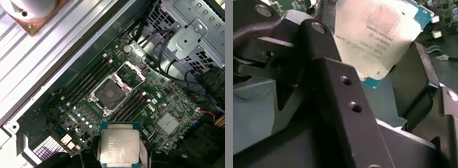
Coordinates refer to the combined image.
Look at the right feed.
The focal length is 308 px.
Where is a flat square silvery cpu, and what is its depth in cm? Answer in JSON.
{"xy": [376, 33], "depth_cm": 14.4}
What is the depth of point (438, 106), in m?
0.116
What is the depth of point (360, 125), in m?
0.077
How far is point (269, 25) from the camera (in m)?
0.106
